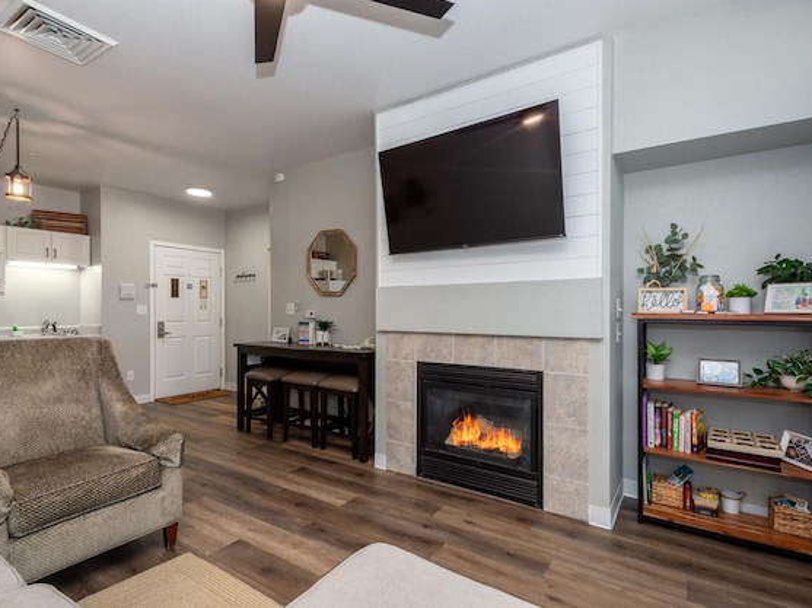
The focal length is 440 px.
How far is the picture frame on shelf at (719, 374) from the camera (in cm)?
248.0
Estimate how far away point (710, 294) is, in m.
2.387
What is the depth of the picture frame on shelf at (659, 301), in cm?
247.1
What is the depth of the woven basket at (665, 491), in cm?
249.2
